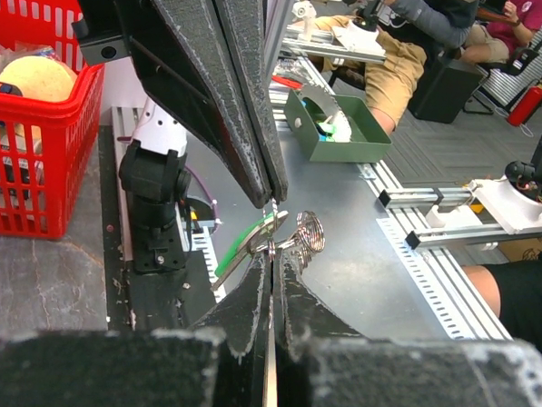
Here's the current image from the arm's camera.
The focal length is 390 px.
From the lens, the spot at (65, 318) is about 47.4 cm away.
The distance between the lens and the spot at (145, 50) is 14.5 cm.
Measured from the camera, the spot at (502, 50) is 310.4 cm away.
